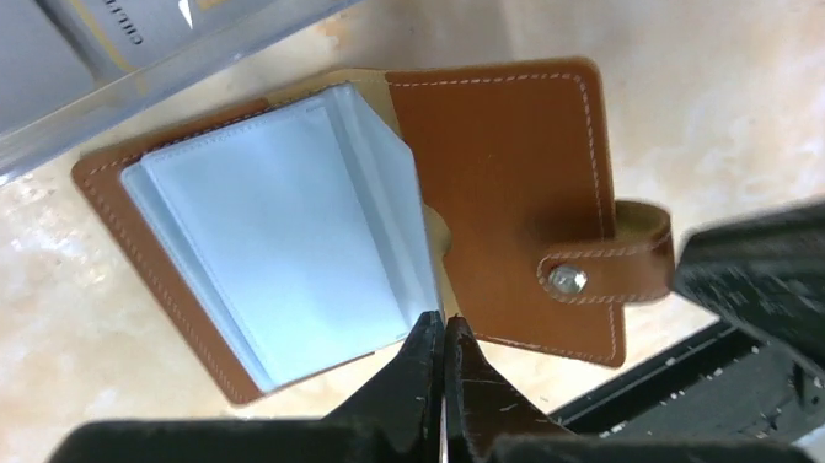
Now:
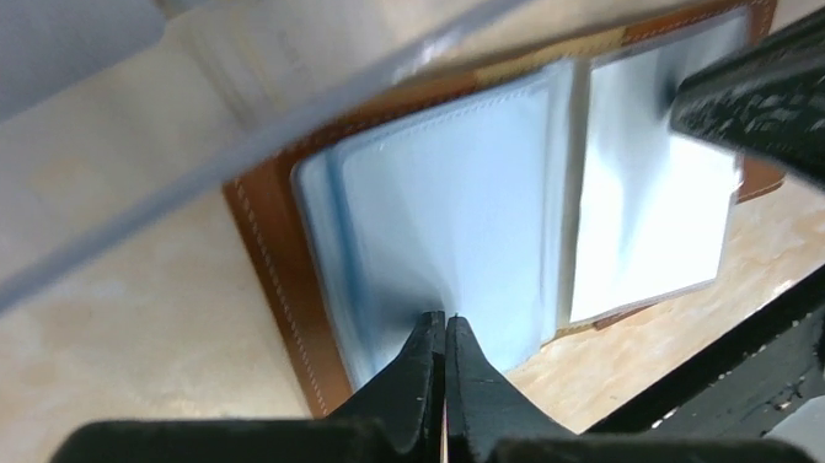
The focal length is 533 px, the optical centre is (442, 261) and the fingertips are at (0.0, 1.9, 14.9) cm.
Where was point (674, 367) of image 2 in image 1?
[609, 378]
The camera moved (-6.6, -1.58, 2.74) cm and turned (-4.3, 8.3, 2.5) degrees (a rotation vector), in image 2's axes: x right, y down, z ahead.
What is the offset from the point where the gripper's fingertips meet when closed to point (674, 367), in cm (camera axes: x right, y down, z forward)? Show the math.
Match in image 1: (609, 378)
Lens distortion: small
With the camera's turn undone = (609, 378) rotated by (4.3, -8.3, -2.5) degrees = (530, 328)
Disparity in x = 530 - 674 = -144 px
Pixels from centre = 530 - 442 = 88 px
Depth = (focal length · move right - pixels from centre · move ahead) / disparity = (533 · (-6.6) - 88 · 2.74) / (-144) = (-3517.8 - 241.12) / (-144) = -3758.92 / (-144) = 26.1 cm
Right of the camera = (x - centre x) · depth / focal length = (674 - 442) · 26.1 / 533 = 11.4 cm
Down from the camera = (y - centre y) · depth / focal length = (367 - 261) · 26.1 / 533 = 5.2 cm
Offset = (right, down, depth) - fingertips = (11.4, 5.2, 26.1) - (0.0, 1.9, 14.9) = (11.4, 3.3, 11.2) cm
Is that point where the fingertips would close? no
